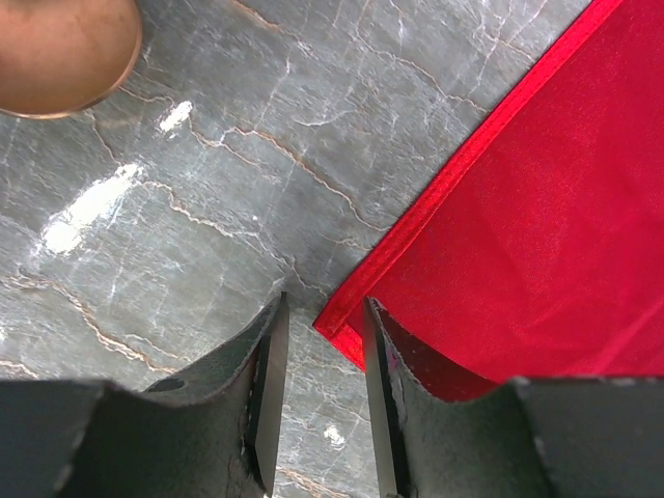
From the camera, how far is the napkin near (540, 228)?
About 6.3 inches
Depth to point (15, 104), please.
About 4.0 inches
Give an estimate of the distance between the napkin near (540, 228) and point (351, 189).
About 3.1 inches
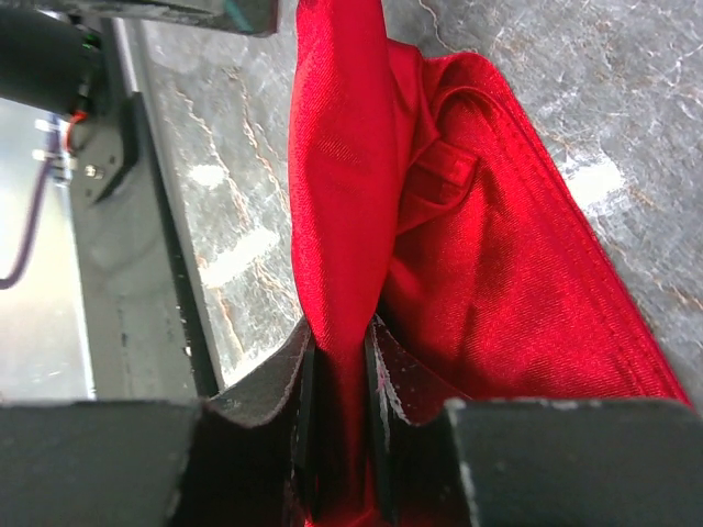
From the camera, how far is point (380, 91)?
About 4.6 inches
Depth to the fabric near (483, 253), please.
About 5.0 inches
Give an estimate of the distance between point (380, 91) and the fabric near (483, 253).
About 2.1 inches
